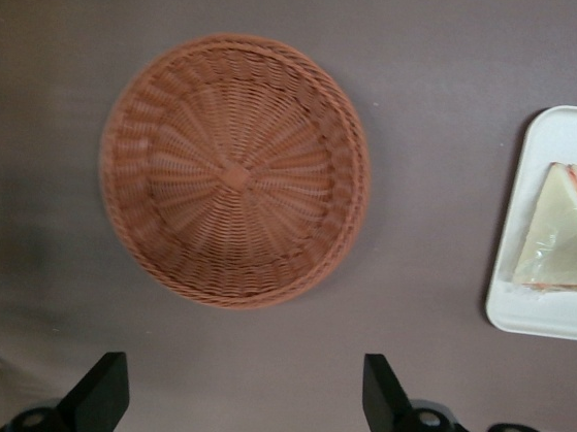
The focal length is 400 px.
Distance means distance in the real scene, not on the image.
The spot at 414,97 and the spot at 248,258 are 10 inches apart.
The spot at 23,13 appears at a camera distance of 18 inches.
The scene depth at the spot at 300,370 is 21 inches.
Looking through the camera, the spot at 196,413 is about 22 inches away.
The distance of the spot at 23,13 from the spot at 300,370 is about 22 inches.
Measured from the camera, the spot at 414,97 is 18 inches away.
